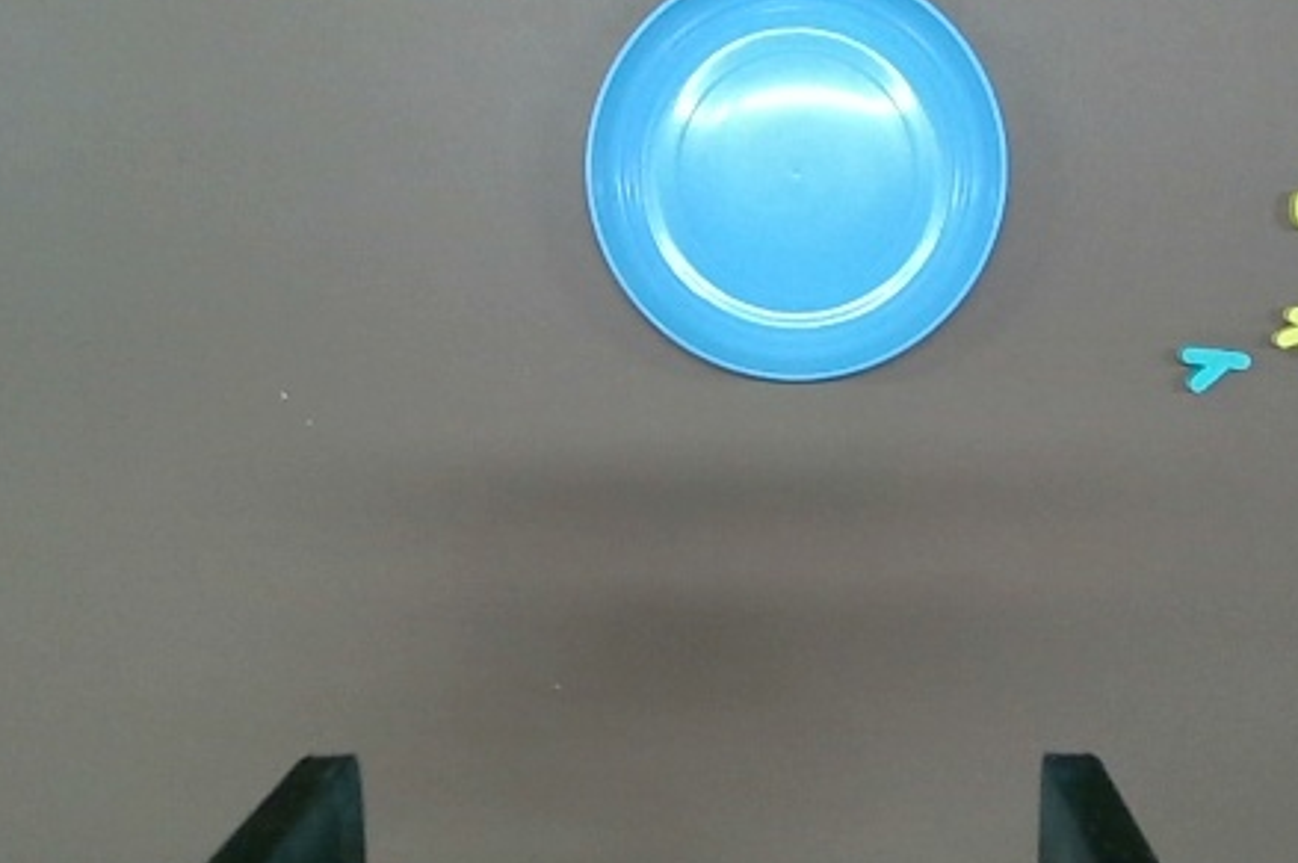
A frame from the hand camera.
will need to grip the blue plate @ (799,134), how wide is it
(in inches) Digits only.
7.7
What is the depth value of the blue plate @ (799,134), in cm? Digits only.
55.2
